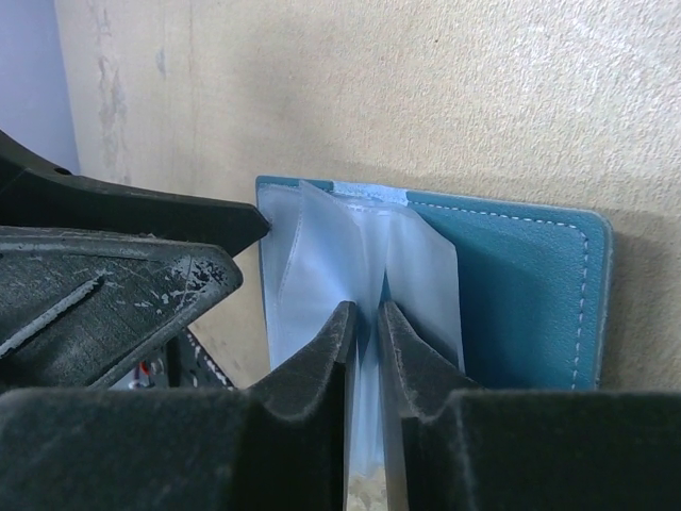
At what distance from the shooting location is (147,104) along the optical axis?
0.32m

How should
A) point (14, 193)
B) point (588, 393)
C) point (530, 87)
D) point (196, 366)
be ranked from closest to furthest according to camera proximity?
1. point (588, 393)
2. point (530, 87)
3. point (14, 193)
4. point (196, 366)

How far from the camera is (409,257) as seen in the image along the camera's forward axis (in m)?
0.13

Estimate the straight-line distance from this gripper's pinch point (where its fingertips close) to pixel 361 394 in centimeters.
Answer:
2.9

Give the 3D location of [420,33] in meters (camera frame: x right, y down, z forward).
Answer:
(0.022, -0.059, 0.122)

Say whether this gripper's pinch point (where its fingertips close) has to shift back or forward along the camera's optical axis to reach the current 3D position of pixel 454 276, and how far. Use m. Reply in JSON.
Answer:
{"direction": "back", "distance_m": 0.031}

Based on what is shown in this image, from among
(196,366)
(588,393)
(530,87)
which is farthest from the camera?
(196,366)

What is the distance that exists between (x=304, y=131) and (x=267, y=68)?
0.04 metres

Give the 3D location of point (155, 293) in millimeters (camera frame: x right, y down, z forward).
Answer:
(-49, 10, 126)

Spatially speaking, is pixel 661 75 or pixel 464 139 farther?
pixel 464 139

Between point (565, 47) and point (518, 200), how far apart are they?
0.03m

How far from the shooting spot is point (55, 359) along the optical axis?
0.13 meters

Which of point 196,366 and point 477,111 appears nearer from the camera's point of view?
point 477,111

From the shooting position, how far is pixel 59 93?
1.915 ft

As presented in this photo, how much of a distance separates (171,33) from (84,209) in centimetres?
13.8

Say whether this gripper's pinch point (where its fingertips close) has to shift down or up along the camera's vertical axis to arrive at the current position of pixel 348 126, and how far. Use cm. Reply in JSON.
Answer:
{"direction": "up", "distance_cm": 6.1}

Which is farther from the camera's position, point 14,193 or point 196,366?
point 196,366

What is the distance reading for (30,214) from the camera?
0.18 metres

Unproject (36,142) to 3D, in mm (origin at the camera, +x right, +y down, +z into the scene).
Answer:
(-370, -138, 589)

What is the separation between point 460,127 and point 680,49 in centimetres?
5.0

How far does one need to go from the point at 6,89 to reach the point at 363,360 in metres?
0.60

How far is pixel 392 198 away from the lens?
13.9 cm

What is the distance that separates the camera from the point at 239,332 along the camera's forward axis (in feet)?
0.88

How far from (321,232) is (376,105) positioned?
0.162 ft

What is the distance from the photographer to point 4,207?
0.579ft

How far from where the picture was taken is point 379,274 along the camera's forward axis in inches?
5.62

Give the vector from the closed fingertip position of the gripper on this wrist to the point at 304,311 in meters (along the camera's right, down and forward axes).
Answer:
(-0.023, 0.005, 0.037)
